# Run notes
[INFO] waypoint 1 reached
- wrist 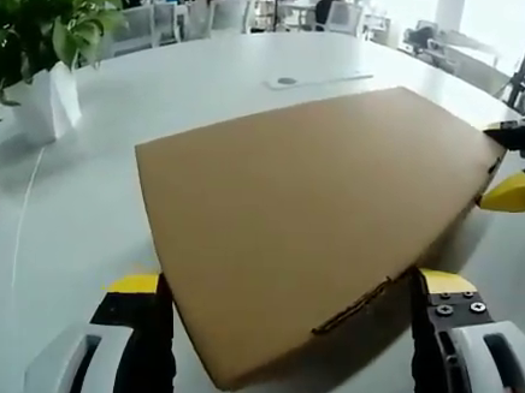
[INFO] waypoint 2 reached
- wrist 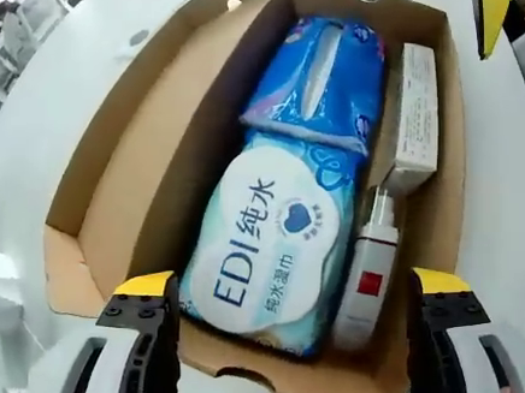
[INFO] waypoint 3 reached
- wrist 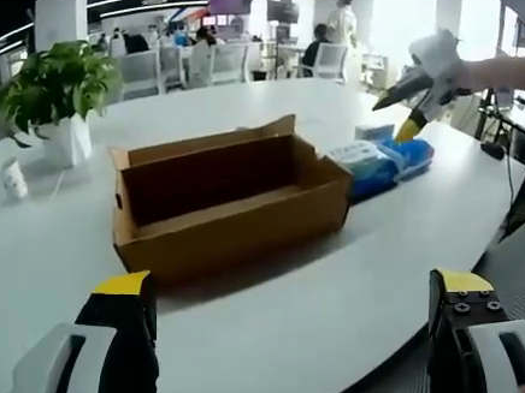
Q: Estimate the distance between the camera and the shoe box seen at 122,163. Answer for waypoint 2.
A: 7.8 inches
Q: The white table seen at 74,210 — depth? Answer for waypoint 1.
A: 9.2 inches
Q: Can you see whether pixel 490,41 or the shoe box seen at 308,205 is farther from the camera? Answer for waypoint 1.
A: pixel 490,41
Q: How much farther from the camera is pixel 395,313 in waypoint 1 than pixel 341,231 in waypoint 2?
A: 1.1 inches
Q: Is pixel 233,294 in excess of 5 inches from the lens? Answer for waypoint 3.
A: yes
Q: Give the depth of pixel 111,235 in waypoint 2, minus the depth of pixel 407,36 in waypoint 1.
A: -120.2 inches
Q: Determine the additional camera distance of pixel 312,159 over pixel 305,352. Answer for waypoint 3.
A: 6.5 inches
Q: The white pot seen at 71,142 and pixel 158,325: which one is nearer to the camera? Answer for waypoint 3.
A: pixel 158,325
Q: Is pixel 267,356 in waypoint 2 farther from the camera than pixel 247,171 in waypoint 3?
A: no
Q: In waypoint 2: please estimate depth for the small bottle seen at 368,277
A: 5.9 inches
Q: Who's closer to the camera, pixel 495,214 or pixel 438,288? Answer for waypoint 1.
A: pixel 438,288
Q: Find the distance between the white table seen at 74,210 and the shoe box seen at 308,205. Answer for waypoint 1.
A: 10.3 inches
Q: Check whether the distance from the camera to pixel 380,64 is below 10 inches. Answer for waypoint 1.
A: no
